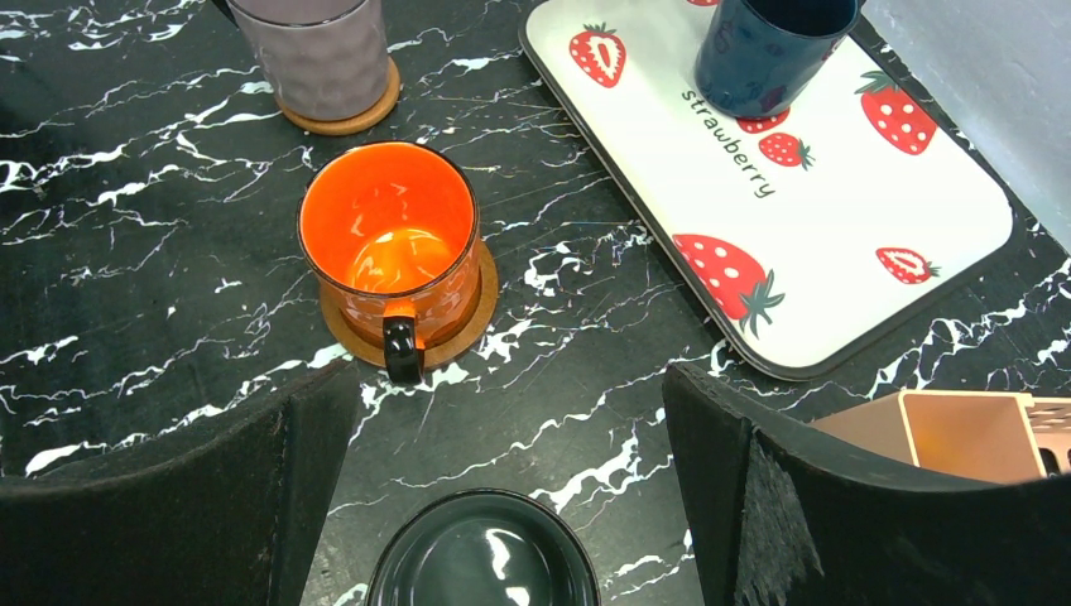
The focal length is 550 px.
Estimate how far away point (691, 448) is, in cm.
12.4
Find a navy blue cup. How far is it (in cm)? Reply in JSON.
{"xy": [771, 41], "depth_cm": 35.6}
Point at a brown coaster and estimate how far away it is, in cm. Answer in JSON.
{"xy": [325, 126], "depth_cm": 38.3}
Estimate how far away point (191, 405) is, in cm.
31.3
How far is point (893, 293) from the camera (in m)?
0.379
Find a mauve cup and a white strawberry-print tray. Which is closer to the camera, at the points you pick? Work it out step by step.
Mauve cup: pixel (317, 38), depth ≈ 31.6 cm
White strawberry-print tray: pixel (824, 211), depth ≈ 40.1 cm
Comparison: 31.6 < 40.1
Closer to the camera: mauve cup
